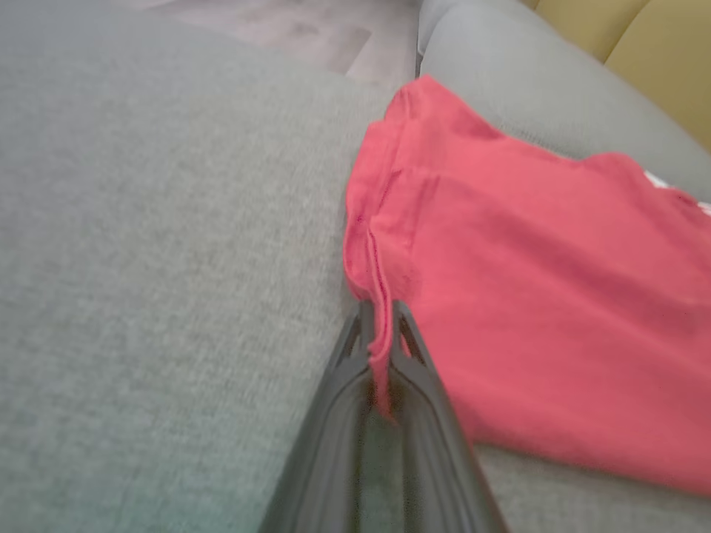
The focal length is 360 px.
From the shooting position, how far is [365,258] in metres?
0.121

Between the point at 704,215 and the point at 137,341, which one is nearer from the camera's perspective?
the point at 137,341

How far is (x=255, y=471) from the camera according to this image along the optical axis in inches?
3.12

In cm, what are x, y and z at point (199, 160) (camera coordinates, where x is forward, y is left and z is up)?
(14.8, 6.1, 4.2)

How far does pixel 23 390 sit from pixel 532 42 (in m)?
1.019

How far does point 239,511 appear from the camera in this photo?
74 millimetres

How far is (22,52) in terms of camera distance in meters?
0.181

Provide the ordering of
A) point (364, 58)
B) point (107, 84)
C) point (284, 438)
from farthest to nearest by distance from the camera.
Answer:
point (364, 58) → point (107, 84) → point (284, 438)

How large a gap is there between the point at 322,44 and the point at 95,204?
1.694 metres

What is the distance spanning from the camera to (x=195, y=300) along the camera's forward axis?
0.341 feet

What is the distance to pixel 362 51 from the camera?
5.401 feet

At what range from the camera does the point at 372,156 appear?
0.164 m

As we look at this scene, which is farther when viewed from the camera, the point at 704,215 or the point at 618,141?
the point at 618,141

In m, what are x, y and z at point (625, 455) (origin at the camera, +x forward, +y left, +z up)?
(0.096, -0.078, -0.055)

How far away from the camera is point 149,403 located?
3.31 inches

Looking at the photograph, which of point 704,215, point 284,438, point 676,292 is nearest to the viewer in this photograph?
point 284,438

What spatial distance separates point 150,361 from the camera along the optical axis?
90 millimetres

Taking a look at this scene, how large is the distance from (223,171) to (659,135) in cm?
70.5

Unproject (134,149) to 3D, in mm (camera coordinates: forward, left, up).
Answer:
(144, 84, 45)

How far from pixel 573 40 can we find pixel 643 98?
0.958m

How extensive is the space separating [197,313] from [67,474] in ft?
0.144

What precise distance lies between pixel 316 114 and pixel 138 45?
11.4 centimetres
